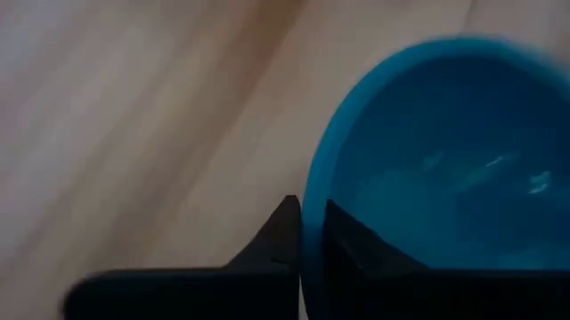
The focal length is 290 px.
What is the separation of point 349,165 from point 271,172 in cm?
4.8

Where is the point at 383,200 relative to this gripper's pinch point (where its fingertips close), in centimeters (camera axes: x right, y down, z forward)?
(3.6, -0.1, 2.9)

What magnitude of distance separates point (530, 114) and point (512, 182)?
0.034 m

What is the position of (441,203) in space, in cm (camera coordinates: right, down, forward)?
(7.7, 2.0, 14.4)

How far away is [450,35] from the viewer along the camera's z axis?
0.209m

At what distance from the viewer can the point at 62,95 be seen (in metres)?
0.154

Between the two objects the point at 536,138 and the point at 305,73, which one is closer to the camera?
the point at 536,138

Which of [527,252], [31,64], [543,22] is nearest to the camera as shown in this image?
[527,252]

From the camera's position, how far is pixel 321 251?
0.282ft

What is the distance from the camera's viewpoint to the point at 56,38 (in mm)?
163

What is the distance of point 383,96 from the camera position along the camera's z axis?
0.391ft

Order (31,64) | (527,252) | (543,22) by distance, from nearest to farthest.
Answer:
(527,252) < (31,64) < (543,22)

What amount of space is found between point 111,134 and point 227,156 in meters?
0.062

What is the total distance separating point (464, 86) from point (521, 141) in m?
0.043

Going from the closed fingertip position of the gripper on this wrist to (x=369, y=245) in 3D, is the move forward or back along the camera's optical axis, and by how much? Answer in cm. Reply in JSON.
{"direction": "back", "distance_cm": 4.1}

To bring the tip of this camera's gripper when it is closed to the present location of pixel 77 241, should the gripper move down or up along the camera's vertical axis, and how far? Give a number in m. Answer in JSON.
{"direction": "down", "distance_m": 0.019}

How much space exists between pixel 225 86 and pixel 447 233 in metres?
0.143

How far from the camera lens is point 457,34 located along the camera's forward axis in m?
0.211

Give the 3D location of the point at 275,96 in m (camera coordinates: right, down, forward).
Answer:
(-0.007, -0.040, 0.174)

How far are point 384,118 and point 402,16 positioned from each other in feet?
0.405

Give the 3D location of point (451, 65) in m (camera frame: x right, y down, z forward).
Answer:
(0.070, -0.042, 0.122)

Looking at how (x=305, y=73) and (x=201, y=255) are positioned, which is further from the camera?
(x=305, y=73)

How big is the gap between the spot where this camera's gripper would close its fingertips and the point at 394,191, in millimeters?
53

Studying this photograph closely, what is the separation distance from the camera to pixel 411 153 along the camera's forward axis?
5.56 inches

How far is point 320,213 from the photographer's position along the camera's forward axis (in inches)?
3.52

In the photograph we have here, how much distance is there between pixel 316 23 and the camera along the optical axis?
19.4 centimetres

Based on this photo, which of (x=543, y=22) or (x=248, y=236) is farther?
(x=543, y=22)
